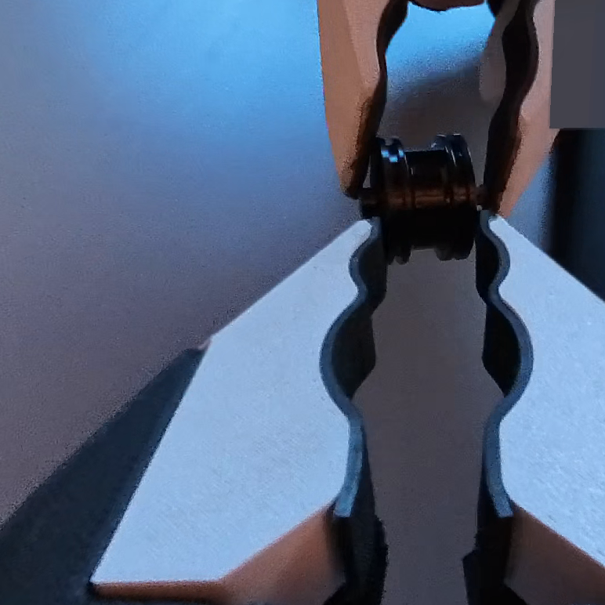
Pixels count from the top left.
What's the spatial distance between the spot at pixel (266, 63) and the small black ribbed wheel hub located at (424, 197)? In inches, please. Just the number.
5.9
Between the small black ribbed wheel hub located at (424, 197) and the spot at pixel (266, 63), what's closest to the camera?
small black ribbed wheel hub located at (424, 197)
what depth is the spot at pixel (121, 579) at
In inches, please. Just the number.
2.8
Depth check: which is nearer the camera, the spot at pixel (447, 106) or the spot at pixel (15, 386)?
spot at pixel (15, 386)
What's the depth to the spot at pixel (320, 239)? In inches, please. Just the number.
8.6
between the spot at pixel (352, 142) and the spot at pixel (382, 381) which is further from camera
spot at pixel (382, 381)
